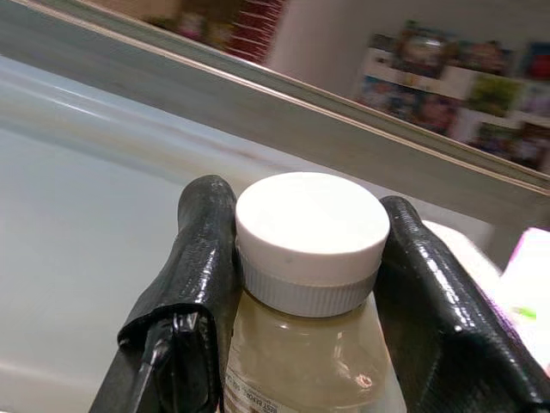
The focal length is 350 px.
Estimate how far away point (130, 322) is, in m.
0.06
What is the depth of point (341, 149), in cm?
21.8
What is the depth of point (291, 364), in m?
0.08
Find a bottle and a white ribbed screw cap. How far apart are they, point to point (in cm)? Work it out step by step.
Bottle: at (304, 344), depth ≈ 7.8 cm
White ribbed screw cap: at (312, 232), depth ≈ 7.0 cm
Offset in the image plane ≈ 2.6 cm
Depth offset = 7.8 - 7.0 = 0.8 cm
Straight-line distance = sqrt(offset in the image plane^2 + depth offset^2) = sqrt(2.6^2 + 0.8^2) = 2.7 cm
